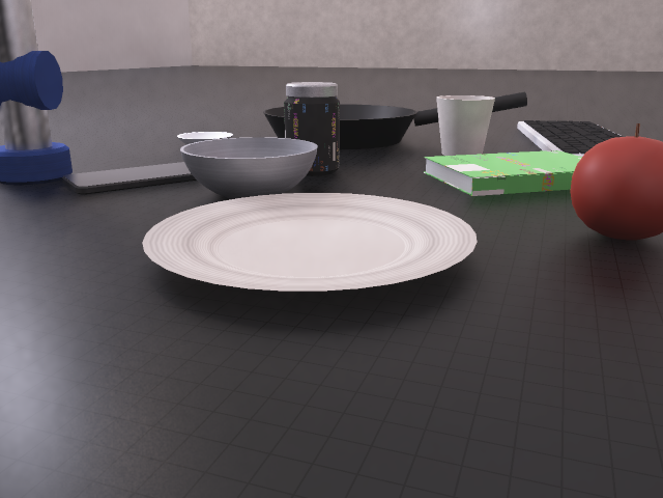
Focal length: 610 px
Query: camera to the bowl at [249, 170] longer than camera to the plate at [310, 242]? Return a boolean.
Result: True
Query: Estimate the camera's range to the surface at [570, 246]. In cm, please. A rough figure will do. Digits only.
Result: 45
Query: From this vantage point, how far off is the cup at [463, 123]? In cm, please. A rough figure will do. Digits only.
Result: 79
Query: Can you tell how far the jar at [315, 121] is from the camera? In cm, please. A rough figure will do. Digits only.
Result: 67
